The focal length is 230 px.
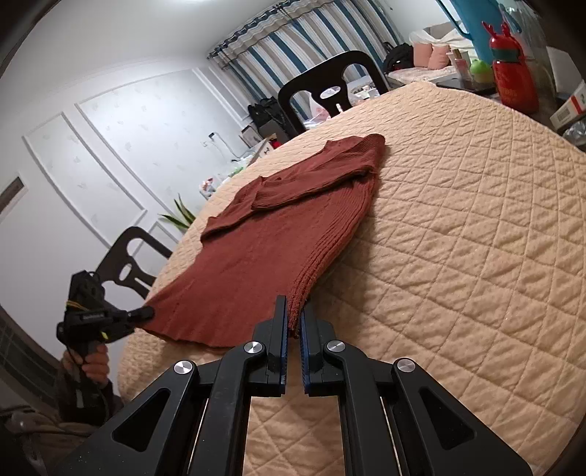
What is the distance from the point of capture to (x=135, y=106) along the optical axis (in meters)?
1.583

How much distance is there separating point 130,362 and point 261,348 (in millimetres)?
448

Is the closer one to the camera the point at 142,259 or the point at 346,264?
the point at 346,264

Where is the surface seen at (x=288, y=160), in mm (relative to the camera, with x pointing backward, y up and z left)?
(-533, 214, 8)

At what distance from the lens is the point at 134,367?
30.5 centimetres

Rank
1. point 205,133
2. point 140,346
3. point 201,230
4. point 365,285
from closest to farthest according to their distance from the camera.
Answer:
point 365,285 < point 140,346 < point 201,230 < point 205,133

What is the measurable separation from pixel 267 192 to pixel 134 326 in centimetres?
31.1

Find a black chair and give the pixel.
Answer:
(330,92)

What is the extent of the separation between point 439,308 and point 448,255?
1.73 inches

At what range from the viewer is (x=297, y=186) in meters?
0.337

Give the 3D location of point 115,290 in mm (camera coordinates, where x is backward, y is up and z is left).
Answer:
(-1162, -298, 1181)

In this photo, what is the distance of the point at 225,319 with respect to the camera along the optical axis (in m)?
0.235

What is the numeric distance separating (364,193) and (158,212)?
1852 mm

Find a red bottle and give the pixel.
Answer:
(513, 81)

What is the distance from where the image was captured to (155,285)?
1.706 feet

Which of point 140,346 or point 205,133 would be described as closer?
point 140,346

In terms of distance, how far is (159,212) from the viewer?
5.419ft

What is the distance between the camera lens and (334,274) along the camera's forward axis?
0.203 meters

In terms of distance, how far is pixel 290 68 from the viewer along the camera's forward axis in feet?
10.130
